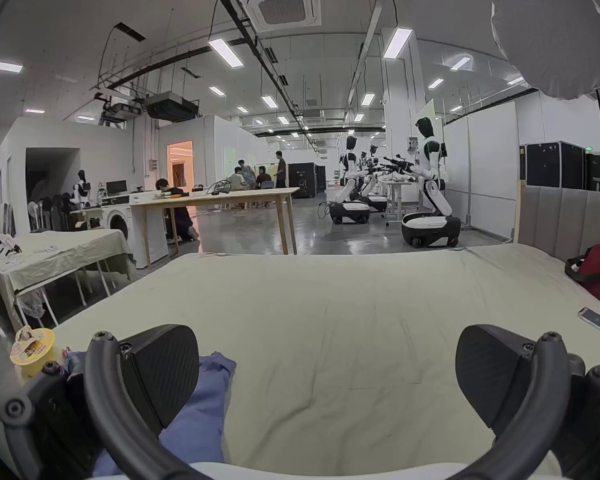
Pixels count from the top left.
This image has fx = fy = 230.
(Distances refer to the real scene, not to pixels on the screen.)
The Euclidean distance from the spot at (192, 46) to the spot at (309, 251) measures 19.4 feet.
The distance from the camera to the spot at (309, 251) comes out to 9.1 feet.
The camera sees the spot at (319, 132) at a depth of 25.4 feet.
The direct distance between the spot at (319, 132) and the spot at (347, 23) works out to 13.6 feet.
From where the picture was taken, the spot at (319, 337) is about 1.8 feet away.
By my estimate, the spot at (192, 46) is 13.2 feet from the camera.
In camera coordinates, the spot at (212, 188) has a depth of 7.9 feet.
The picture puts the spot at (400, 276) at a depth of 2.7 feet.
